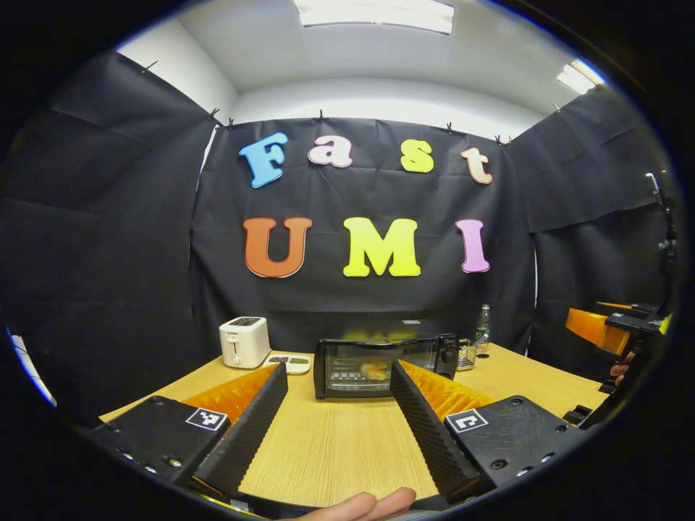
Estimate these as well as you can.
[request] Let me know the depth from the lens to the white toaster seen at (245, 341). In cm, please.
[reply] Approximately 58.2 cm.
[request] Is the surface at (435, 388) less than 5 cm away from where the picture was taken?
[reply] no
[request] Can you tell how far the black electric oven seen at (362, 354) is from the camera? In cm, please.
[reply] It's roughly 45.0 cm from the lens.
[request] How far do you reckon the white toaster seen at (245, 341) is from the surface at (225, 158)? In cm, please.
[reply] They're about 100.8 cm apart.
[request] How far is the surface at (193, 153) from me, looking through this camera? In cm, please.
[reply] Depth: 81.3 cm.
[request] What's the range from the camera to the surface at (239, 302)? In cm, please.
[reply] Roughly 88.1 cm.
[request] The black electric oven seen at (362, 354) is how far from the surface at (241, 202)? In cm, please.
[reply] About 90.8 cm.
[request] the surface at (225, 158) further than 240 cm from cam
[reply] no
